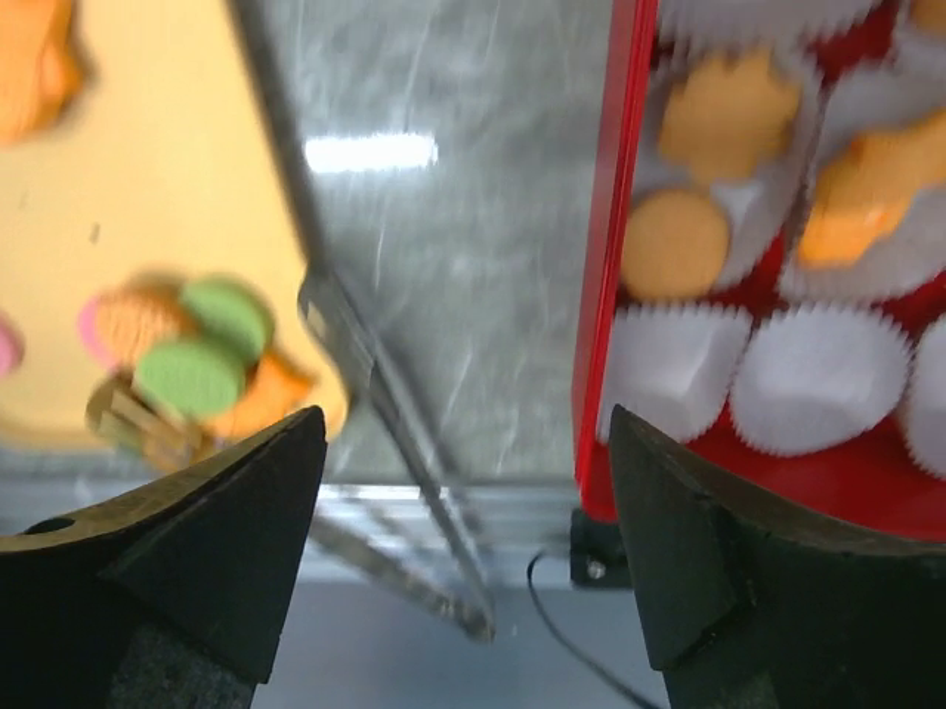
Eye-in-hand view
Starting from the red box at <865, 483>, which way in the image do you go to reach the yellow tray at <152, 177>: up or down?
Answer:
up
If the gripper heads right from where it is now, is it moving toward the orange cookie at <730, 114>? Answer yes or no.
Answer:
yes
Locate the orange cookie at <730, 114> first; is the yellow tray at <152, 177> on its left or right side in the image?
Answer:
left
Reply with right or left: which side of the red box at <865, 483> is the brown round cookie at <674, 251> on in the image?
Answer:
left
